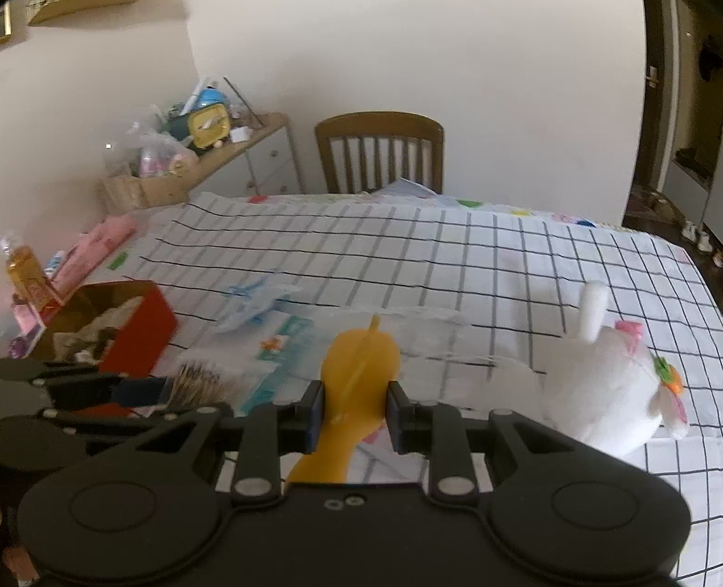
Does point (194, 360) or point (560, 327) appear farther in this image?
point (560, 327)

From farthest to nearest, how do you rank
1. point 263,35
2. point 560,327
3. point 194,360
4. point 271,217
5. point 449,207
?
point 263,35, point 271,217, point 449,207, point 560,327, point 194,360

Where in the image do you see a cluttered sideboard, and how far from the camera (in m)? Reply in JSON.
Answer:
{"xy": [216, 146], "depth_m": 0.947}

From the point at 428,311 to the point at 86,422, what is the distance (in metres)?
0.301

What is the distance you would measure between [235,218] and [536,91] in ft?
3.165

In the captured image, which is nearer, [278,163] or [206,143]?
[206,143]

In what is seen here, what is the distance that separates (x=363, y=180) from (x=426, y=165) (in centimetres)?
24.1

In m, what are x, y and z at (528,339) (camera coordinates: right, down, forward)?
(0.158, 0.042, 0.295)

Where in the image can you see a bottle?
(27, 275)

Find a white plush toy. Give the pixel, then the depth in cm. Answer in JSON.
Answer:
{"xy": [612, 390], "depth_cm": 16.5}

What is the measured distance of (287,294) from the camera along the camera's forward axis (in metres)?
0.388

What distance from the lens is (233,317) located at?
31.2cm

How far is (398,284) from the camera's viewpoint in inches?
14.88

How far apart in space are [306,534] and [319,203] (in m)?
0.550

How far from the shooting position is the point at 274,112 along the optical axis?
110.8cm

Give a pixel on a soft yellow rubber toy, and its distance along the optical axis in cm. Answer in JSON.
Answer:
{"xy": [358, 376], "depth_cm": 13.1}

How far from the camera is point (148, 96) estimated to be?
832mm

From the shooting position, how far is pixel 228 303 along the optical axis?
39.1 cm

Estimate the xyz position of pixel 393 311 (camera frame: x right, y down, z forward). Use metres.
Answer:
(0.032, 0.018, 0.344)

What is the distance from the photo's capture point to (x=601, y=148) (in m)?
0.878

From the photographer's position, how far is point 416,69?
908 mm
